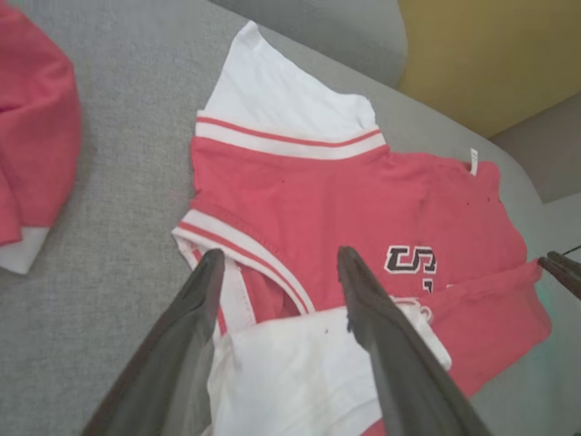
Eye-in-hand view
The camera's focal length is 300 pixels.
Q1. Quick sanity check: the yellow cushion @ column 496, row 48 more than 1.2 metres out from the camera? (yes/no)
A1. no

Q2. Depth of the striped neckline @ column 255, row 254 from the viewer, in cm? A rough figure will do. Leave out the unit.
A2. 16

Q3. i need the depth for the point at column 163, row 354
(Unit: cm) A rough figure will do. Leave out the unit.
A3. 6

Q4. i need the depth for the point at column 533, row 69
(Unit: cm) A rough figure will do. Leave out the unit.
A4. 52

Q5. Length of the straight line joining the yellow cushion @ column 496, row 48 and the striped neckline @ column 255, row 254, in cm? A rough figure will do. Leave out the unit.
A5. 58

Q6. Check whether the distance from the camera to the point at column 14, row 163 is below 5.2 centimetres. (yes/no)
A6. no

